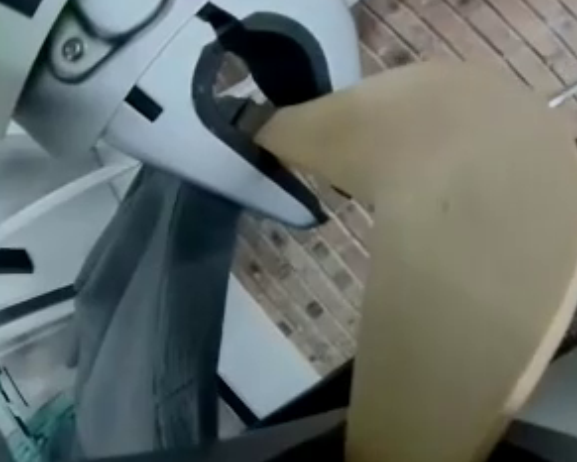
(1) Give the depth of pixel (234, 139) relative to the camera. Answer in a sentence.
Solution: The range from the camera to pixel (234, 139) is 116 mm.
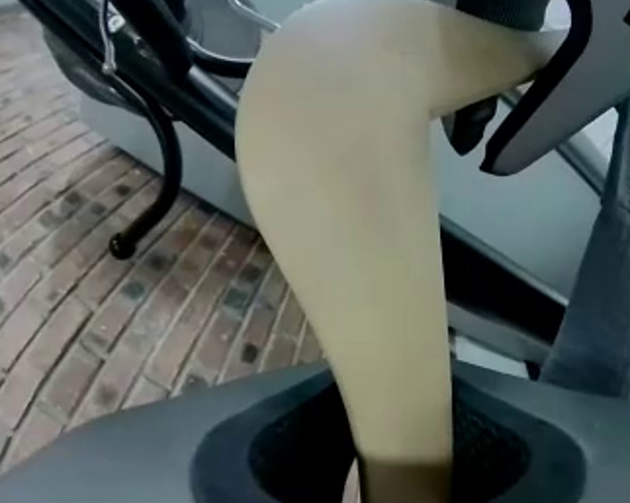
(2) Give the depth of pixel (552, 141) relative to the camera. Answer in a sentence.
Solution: The range from the camera to pixel (552, 141) is 79 mm.
